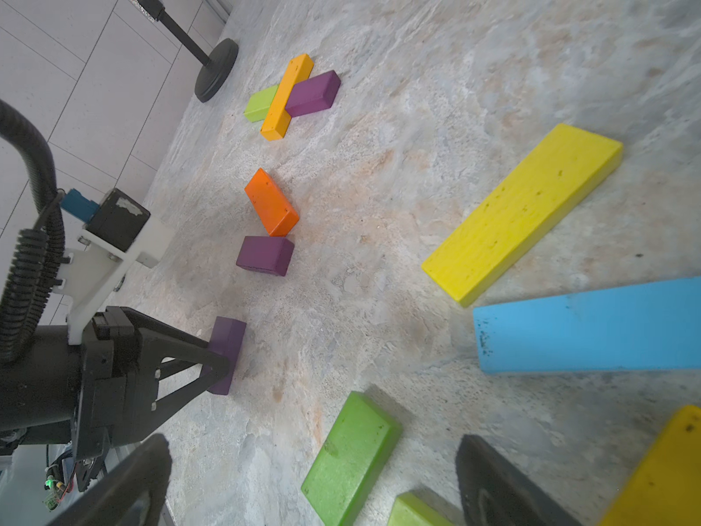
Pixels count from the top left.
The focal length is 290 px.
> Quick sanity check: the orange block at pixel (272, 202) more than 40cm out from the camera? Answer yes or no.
No.
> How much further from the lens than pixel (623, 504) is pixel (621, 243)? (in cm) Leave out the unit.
3.7
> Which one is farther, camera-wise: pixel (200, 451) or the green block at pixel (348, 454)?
pixel (200, 451)
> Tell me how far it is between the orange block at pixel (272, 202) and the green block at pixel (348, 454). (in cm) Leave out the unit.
20.7
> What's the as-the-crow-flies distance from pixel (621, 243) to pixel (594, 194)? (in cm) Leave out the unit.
2.5
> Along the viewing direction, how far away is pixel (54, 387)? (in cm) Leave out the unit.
14.9
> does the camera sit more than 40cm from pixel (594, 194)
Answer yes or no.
No.
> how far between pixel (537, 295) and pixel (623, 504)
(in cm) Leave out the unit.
7.5
